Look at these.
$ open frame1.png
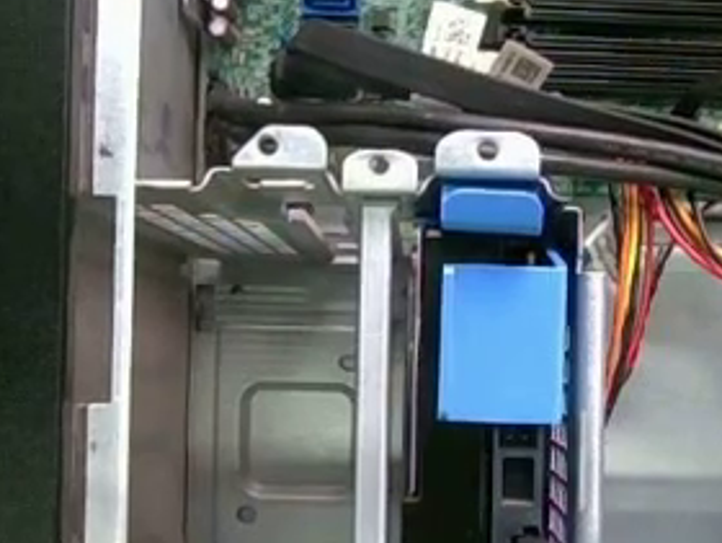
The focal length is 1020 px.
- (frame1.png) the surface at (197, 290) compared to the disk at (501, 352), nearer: The disk at (501, 352)
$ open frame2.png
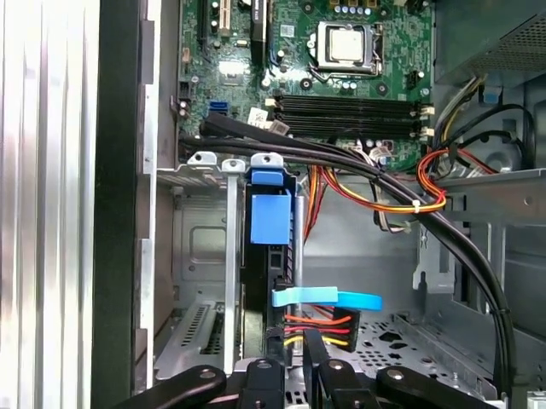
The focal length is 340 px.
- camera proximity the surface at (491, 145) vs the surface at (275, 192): The surface at (275, 192)
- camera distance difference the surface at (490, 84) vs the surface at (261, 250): 0.156 meters
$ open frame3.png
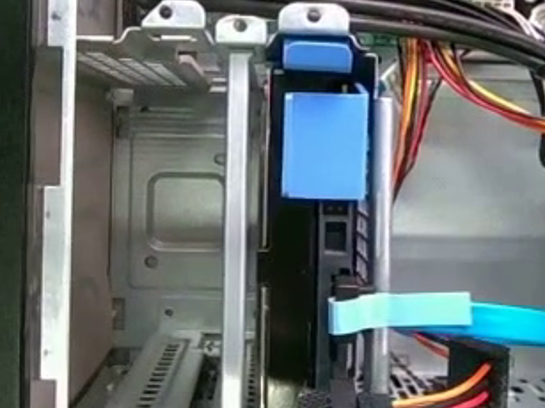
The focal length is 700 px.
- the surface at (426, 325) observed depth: 0.168 meters
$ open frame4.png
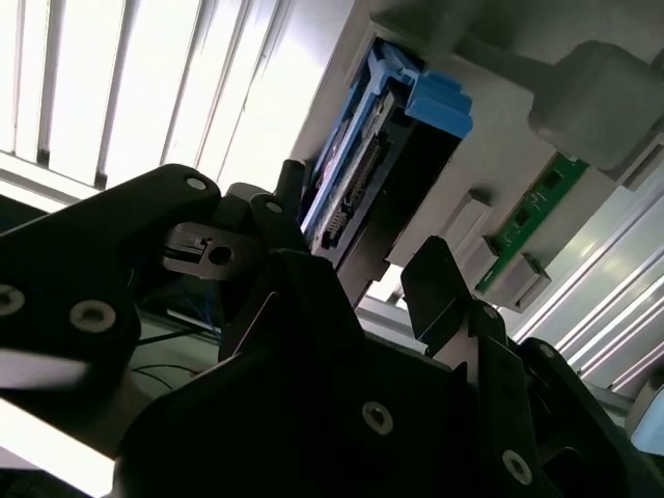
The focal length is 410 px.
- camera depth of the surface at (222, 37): 0.240 meters
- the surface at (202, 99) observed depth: 0.259 meters
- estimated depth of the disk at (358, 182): 0.122 meters
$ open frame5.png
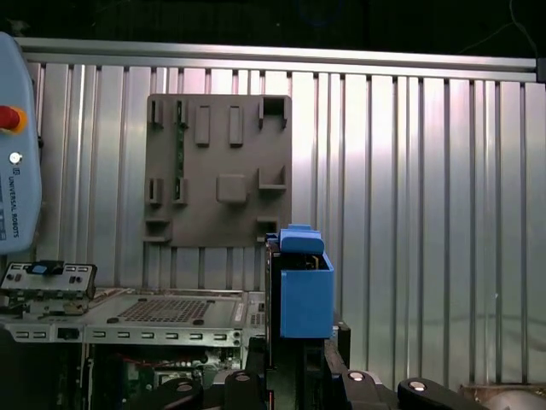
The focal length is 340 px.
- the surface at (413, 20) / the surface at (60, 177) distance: 1.424 meters
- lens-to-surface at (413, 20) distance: 1.349 meters
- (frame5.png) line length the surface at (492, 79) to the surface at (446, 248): 0.266 meters
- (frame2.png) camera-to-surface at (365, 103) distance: 0.323 meters
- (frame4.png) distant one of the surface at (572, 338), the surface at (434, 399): The surface at (572, 338)
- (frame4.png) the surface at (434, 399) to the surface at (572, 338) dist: 0.335 meters
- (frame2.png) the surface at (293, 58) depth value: 0.322 meters
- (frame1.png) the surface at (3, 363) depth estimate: 0.155 meters
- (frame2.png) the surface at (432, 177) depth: 0.313 meters
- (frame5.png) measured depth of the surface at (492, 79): 0.506 meters
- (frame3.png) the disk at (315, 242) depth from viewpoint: 0.178 meters
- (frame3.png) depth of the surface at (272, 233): 0.177 meters
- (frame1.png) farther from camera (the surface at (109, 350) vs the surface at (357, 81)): The surface at (357, 81)
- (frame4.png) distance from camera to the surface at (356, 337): 0.079 meters
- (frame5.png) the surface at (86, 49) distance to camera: 0.484 meters
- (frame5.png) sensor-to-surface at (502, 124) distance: 0.508 meters
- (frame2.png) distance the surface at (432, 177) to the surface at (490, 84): 0.124 meters
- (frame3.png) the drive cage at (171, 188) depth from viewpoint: 0.326 meters
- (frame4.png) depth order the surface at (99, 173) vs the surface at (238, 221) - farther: The surface at (99, 173)
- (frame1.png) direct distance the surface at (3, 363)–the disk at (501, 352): 0.076 meters
